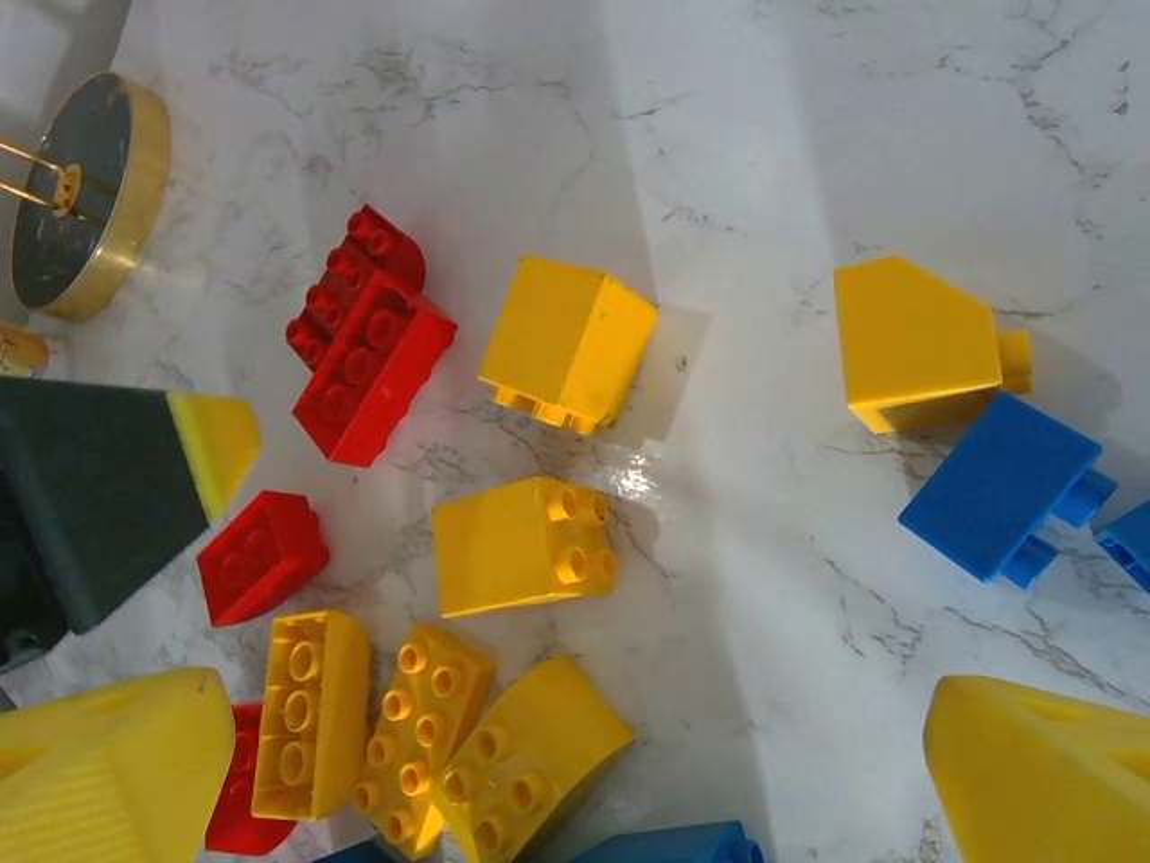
How wide is the yellow brick seen at (521, 542) where the fingers would close on it? A rough figure will do. 0.03 meters.
How long is the yellow brick seen at (521, 542) please? A rough figure will do. 0.05 meters.
